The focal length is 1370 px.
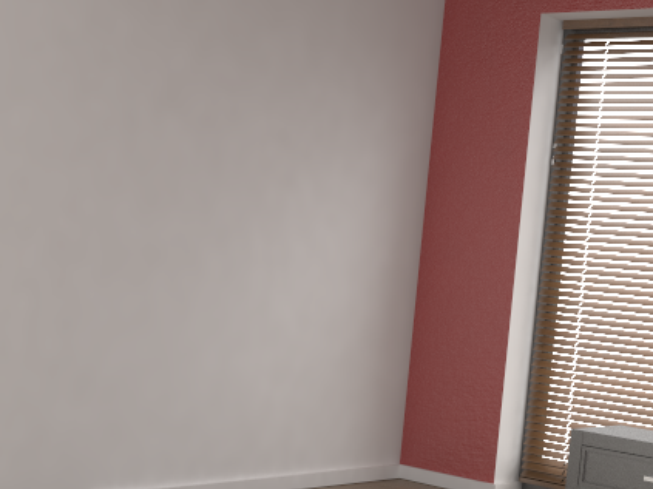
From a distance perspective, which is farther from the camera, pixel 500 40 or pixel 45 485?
pixel 500 40

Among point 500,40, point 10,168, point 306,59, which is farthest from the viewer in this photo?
point 500,40

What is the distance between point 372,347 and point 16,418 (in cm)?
198

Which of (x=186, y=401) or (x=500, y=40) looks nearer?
(x=186, y=401)

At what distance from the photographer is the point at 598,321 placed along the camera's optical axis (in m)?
5.90

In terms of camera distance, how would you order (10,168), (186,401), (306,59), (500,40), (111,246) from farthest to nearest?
(500,40)
(306,59)
(186,401)
(111,246)
(10,168)

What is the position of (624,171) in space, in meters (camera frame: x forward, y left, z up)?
(5.94, -1.27, 0.31)

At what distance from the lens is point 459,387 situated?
240 inches

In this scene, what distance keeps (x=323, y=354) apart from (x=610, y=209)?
4.49ft

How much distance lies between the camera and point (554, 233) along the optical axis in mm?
6102

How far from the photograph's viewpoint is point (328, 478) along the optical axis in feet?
19.1

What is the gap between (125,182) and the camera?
15.8 ft

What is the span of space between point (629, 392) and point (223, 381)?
5.73ft

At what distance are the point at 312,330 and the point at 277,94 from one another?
100 cm

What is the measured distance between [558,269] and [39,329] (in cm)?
248

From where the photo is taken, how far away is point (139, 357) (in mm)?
4921

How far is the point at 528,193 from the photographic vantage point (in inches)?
236

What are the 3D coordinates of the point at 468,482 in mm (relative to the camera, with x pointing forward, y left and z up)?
(6004, -621, -1042)

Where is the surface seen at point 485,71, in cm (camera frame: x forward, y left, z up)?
(612, -70, 76)

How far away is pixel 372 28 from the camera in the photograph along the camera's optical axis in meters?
5.87

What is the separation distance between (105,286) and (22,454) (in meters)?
0.66

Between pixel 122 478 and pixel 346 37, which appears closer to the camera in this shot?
pixel 122 478

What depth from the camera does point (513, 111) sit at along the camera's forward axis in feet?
19.7
